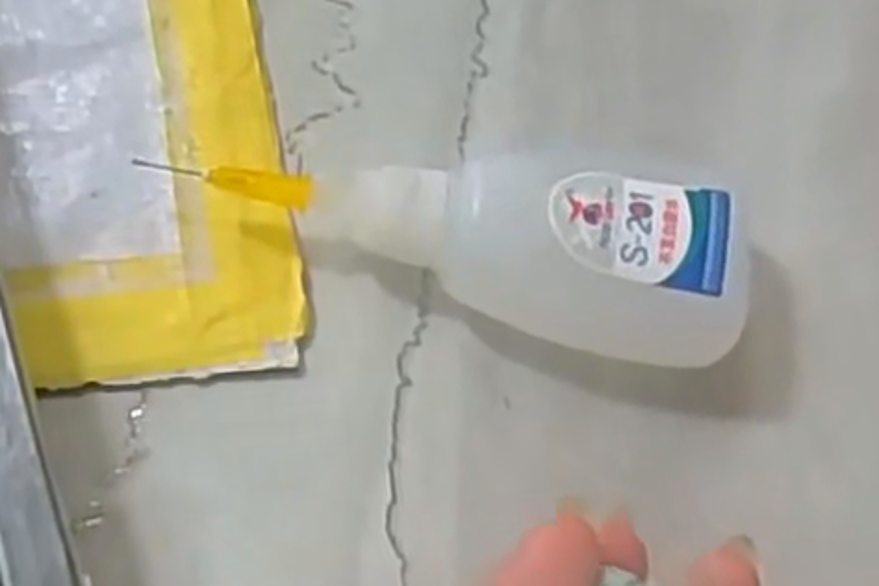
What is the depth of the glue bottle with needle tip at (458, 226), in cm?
21.7
